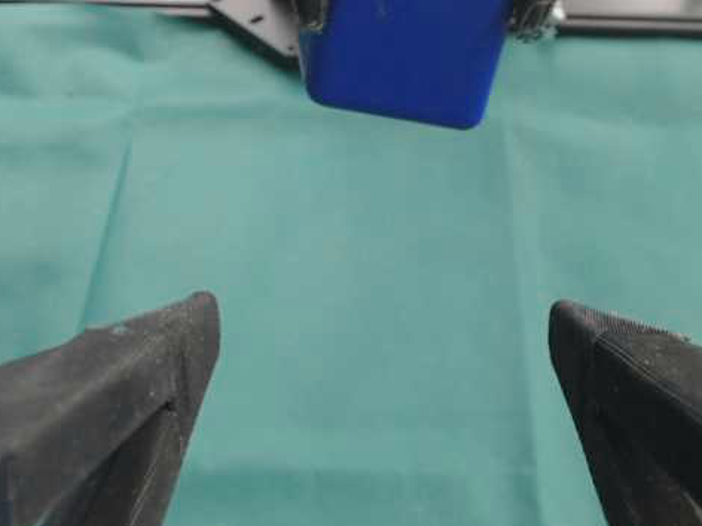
How much distance separates the camera from point 287,418 in inches? Roughly is fine. Just the number.
19
What's the z-distance of point 272,14 from the camera in inches? Roughly is fine. Just the number.
26
Can you tell how far point 327,296 is from the camera in inches? Roughly is fine. Just the number.
21
What's the depth to point 382,187 in inches? Roughly is fine. Just the number.
23
